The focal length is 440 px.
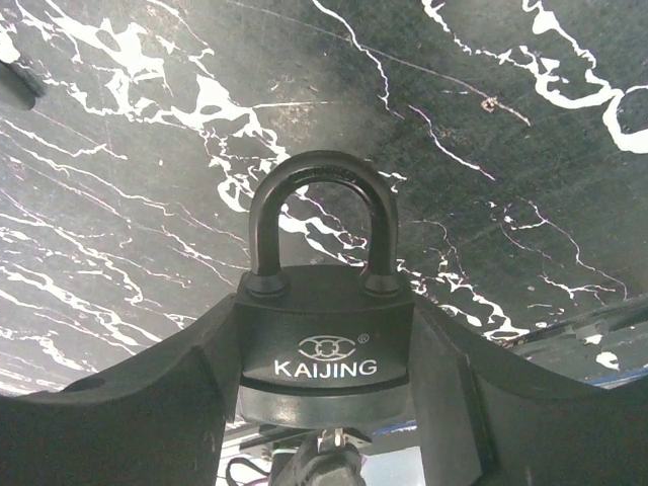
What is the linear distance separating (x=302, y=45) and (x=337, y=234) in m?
0.10

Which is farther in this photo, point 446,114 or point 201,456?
point 446,114

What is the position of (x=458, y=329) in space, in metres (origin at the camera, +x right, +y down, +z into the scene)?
(0.033, 0.021, 0.107)

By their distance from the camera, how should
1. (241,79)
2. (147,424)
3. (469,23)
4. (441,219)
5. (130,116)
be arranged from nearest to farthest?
(147,424) < (469,23) < (241,79) < (130,116) < (441,219)

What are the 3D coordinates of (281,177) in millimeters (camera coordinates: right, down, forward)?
(-12, -18, 123)

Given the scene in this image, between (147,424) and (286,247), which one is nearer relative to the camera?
(147,424)

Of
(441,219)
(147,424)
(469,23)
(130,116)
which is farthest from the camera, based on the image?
(441,219)

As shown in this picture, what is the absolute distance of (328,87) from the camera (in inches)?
6.59

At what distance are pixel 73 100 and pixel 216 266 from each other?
4.65 inches

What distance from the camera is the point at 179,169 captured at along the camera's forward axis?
0.21 metres

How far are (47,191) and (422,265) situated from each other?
20.5 centimetres

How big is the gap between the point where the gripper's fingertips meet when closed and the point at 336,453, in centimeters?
6.5

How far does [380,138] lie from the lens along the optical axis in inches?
7.18

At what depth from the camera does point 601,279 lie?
0.775 feet

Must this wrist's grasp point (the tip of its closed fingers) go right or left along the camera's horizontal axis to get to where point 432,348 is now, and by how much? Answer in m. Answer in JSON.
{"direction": "right", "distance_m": 0.025}

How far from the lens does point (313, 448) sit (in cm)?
17.8

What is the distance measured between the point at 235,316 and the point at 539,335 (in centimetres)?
24.0

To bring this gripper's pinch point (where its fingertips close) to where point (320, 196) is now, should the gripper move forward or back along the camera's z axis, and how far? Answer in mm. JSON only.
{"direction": "forward", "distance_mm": 64}

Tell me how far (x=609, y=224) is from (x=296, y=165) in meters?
0.17

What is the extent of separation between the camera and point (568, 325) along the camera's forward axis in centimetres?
27.5

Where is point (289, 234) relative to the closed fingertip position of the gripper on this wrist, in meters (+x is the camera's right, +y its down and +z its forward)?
(-0.020, -0.025, 0.088)

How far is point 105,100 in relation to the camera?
0.18 m

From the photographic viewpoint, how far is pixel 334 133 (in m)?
0.18

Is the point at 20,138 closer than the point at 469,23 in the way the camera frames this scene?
No

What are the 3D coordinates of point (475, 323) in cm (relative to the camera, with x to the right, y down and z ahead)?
(10.0, 5.3, 28.5)

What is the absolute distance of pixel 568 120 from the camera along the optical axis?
16.5cm

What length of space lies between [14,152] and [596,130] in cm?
25.9
